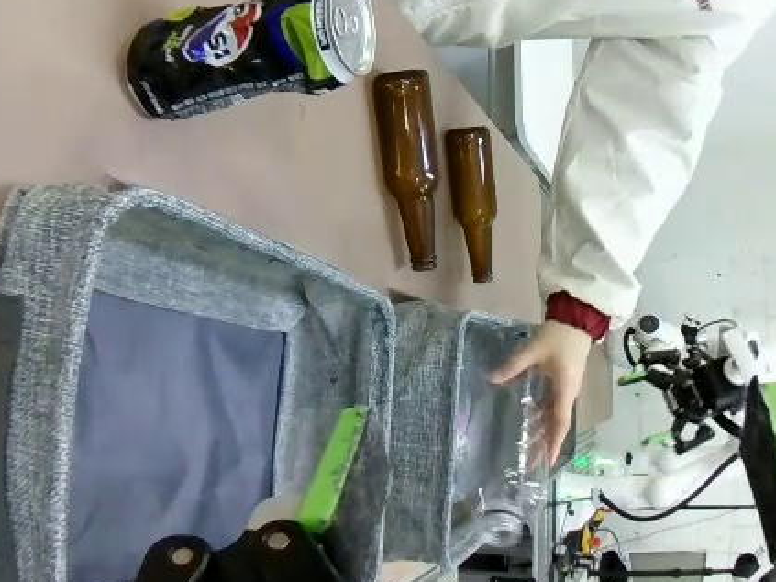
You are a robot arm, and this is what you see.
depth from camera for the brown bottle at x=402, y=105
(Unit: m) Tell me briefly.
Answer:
The brown bottle at x=402, y=105 is at a depth of 0.606 m.
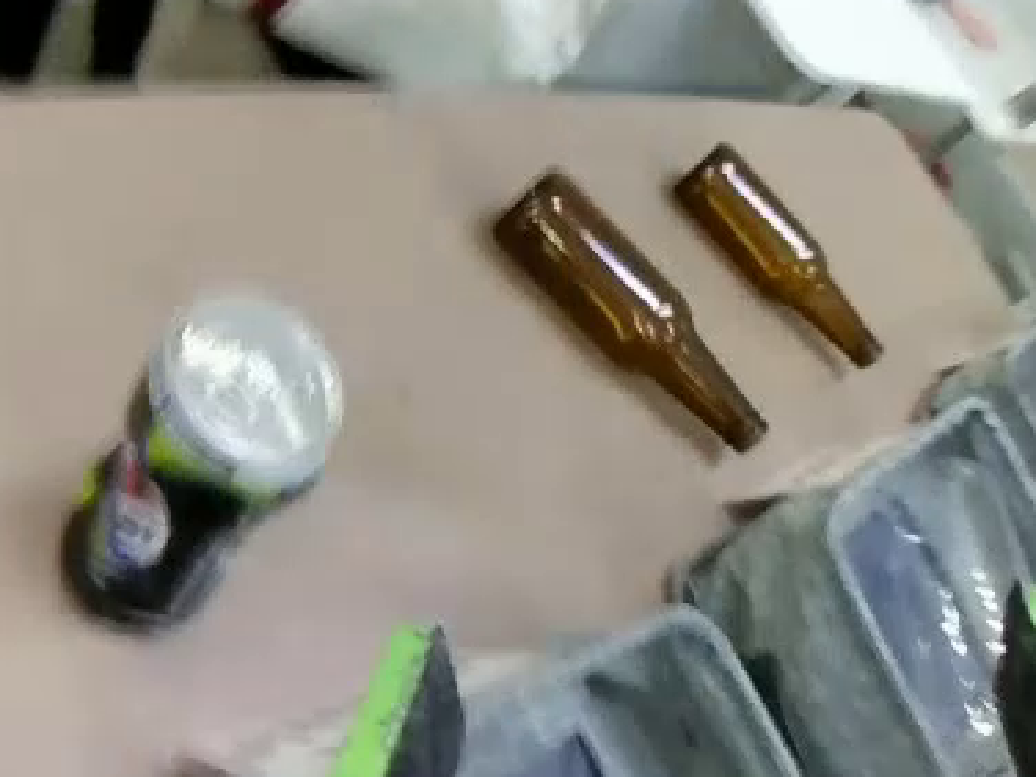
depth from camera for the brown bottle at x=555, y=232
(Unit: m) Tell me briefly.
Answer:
The brown bottle at x=555, y=232 is at a depth of 0.537 m.
